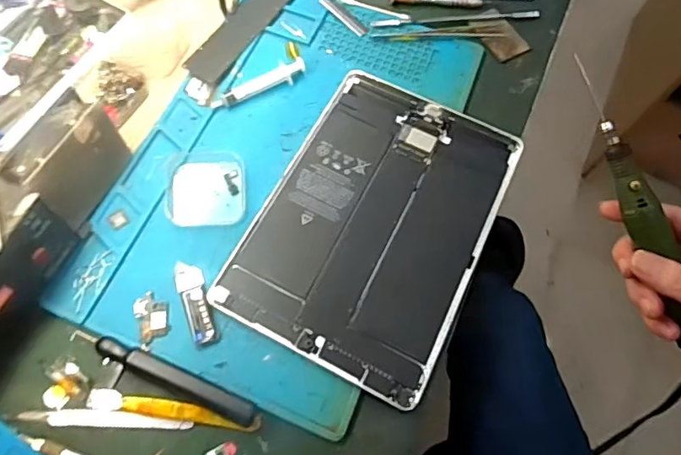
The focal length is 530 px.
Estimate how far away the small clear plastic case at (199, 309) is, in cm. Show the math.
Endpoints: (184, 263), (205, 346)
True size ≈ 6.6 cm
Size in the image = sqrt((205 - 184)^2 + (346 - 263)^2) = 86 px
Distance from the camera = focal length * true size / size in the image = 530 * 6.6 / 86 = 40.7 cm
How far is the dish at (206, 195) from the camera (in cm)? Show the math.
Endpoints: (166, 192), (246, 192)
True size ≈ 6.6 cm
Size in the image = 246 - 166 = 80 px
Distance from the camera = focal length * true size / size in the image = 530 * 6.6 / 80 = 43.7 cm
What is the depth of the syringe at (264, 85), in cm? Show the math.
Endpoints: (211, 104), (305, 65)
True size ≈ 9.4 cm
Size in the image = sqrt((305 - 211)^2 + (104 - 65)^2) = 102 px
Distance from the camera = focal length * true size / size in the image = 530 * 9.4 / 102 = 48.8 cm
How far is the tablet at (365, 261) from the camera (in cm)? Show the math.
Endpoints: (446, 107), (307, 359)
True size ≈ 23.7 cm
Size in the image = sqrt((446 - 307)^2 + (359 - 107)^2) = 288 px
Distance from the camera = focal length * true size / size in the image = 530 * 23.7 / 288 = 43.6 cm
